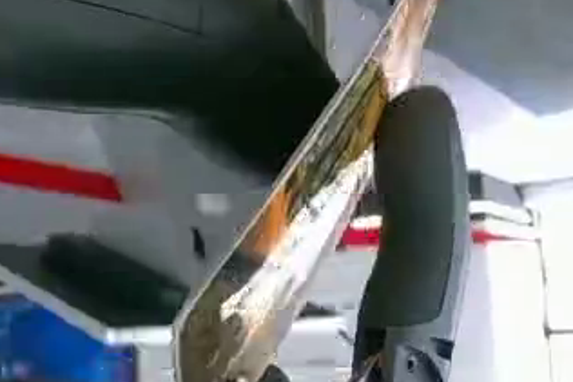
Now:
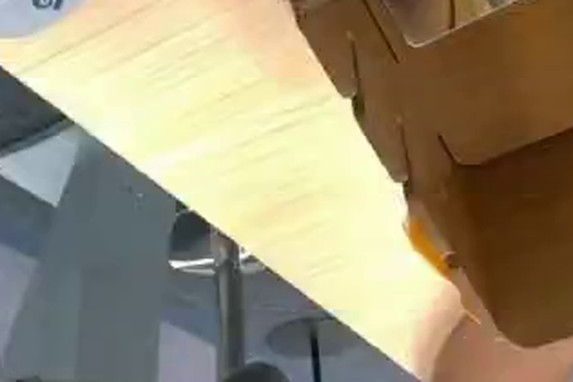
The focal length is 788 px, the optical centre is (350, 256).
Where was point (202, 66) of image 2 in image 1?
out of view
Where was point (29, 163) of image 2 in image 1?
out of view
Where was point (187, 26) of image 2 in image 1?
out of view
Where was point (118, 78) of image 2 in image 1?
out of view
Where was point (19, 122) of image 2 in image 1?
out of view
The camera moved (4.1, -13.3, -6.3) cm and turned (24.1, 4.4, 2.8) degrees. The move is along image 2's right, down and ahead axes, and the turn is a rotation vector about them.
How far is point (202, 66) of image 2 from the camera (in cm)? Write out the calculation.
Same point in image 1: out of view, so can't triangulate
Depth by eye: about 30.4 cm
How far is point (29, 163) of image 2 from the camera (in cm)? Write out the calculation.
Same point in image 1: out of view, so can't triangulate
Depth by eye: about 150.9 cm
